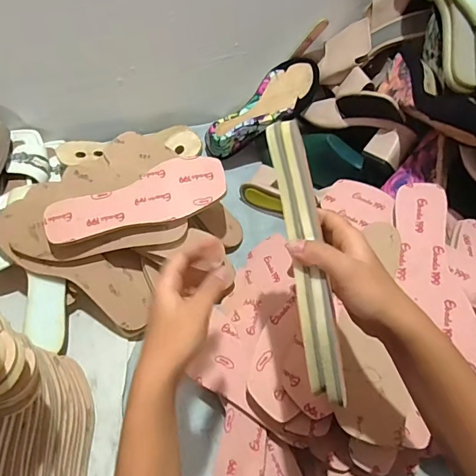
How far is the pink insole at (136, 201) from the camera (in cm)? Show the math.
Edge pixels: (43, 222), (225, 176)
True size ≈ 25.2 cm
Size in pixels = √((225 − 43)² + (222 − 176)²) = 188 px
Focal length ≈ 420 px
Distance from the camera = focal length × true size ÷ size in pixels = 420 × 25.2 ÷ 188 = 56.3 cm
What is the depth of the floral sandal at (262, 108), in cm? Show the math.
Edge pixels: (205, 145), (319, 69)
True size ≈ 23.1 cm
Size in pixels = √((319 − 205)² + (145 − 69)²) = 137 px
Distance from the camera = focal length × true size ÷ size in pixels = 420 × 23.1 ÷ 137 = 70.8 cm
